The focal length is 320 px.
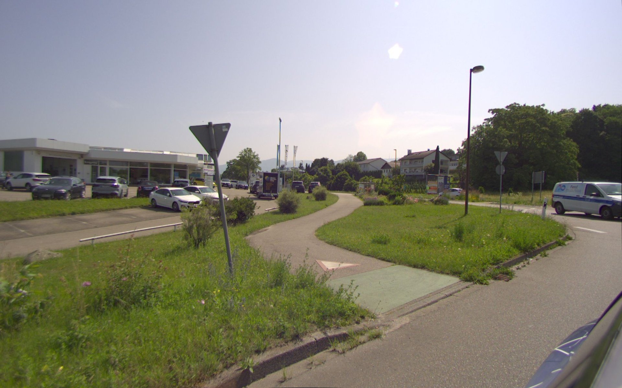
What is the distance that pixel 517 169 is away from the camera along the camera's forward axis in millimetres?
73234

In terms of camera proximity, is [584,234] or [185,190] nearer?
[584,234]

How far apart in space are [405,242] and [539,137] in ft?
270

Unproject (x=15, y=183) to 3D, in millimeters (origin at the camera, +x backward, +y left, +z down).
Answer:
(-27700, 25141, -538)

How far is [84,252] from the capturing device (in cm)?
999

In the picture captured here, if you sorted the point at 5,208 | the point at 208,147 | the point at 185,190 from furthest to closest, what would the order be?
the point at 185,190 → the point at 5,208 → the point at 208,147

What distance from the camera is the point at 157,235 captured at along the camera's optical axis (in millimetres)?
12888

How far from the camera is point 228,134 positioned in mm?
4741

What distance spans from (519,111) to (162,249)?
9215cm

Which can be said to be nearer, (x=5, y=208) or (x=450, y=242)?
(x=450, y=242)

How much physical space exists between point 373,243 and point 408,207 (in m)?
14.9

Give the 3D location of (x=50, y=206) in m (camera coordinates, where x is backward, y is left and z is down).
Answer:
(-19.00, 15.14, 0.91)

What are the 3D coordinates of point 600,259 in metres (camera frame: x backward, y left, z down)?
(-6.84, -6.25, 1.43)

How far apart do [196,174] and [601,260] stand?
55306 mm

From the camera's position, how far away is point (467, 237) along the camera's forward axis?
8.02 meters

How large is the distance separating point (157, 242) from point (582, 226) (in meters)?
16.0

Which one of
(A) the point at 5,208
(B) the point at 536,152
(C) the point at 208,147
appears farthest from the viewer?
(B) the point at 536,152

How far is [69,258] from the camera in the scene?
9280mm

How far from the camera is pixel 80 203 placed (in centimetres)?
2044

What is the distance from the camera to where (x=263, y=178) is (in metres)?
31.8

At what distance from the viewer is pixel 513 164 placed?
7489 cm

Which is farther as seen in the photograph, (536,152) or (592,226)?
(536,152)

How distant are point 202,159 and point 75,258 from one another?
49.2 meters
